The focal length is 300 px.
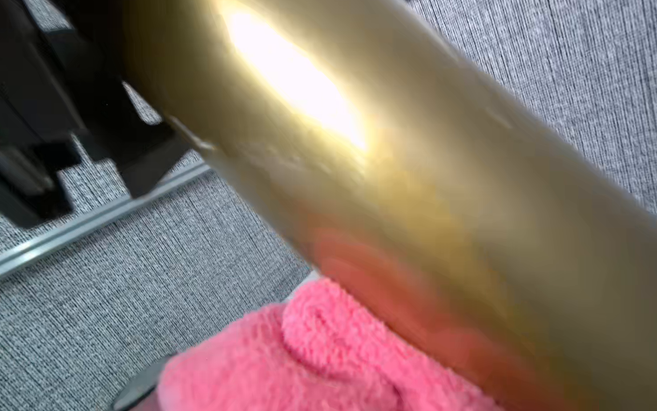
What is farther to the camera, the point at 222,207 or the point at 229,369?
the point at 222,207

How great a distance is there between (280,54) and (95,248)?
2.356 feet

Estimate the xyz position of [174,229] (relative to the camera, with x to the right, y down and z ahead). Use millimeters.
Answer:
(-350, 53, 717)

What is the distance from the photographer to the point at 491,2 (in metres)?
0.437

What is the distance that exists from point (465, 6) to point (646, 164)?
0.342 m

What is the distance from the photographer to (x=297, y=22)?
7.0 centimetres

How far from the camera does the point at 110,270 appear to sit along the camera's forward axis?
63.4 cm

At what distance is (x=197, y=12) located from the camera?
7.5 centimetres

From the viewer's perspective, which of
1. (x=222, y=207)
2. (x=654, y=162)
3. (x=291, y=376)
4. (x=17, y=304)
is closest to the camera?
(x=291, y=376)

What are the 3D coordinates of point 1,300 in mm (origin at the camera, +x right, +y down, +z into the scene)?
(-541, 150, 540)

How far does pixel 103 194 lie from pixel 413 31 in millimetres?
733

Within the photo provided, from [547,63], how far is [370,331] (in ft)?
1.722

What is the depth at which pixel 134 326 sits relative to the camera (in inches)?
25.27

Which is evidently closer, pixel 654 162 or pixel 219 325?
pixel 654 162

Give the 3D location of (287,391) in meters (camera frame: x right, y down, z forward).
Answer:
(-0.007, 0.033, 0.056)

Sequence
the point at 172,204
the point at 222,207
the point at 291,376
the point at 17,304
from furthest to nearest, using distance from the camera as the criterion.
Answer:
the point at 222,207
the point at 172,204
the point at 17,304
the point at 291,376

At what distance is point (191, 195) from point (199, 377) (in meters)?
0.753

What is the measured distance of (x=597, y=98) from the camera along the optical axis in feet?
1.307

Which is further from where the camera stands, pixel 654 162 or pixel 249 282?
pixel 249 282

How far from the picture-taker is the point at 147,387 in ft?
0.796

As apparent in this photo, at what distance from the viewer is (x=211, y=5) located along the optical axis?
0.243 ft

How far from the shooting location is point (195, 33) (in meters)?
0.076

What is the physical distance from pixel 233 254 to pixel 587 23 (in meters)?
0.798
